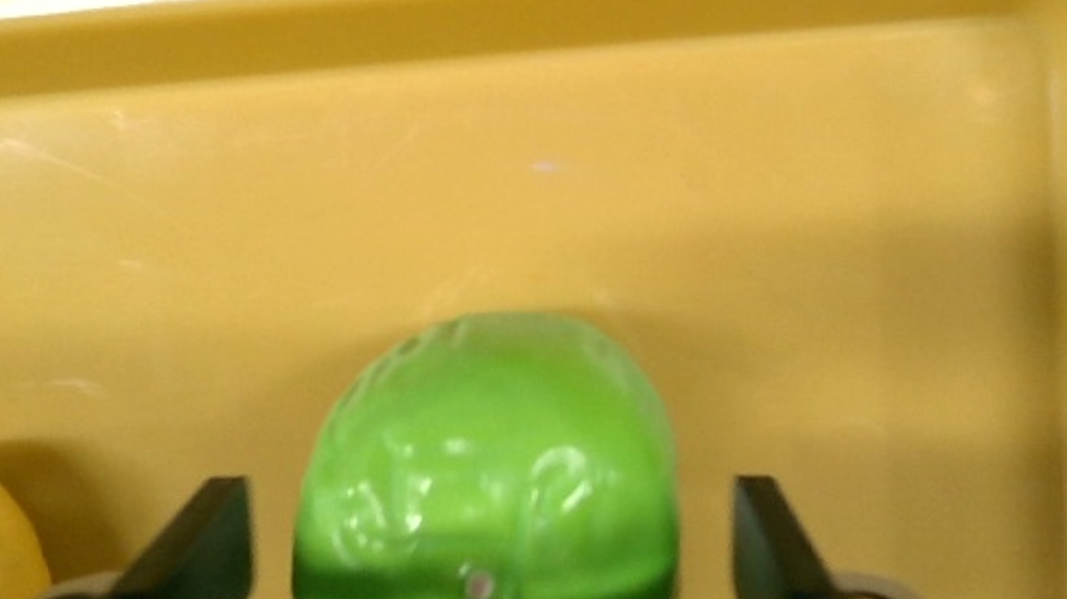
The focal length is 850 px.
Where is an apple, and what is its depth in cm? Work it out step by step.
Pixel: (484, 521)
Edge pixels: (296, 522), (678, 522)
Span in pixels = 678 - 296 = 382 px
Real span ≈ 6.0 cm
Depth = focal length · real span / span in pixels = 850 · 6.0 / 382 = 13.4 cm
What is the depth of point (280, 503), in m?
0.20
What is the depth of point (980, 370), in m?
0.19
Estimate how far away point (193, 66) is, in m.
0.18
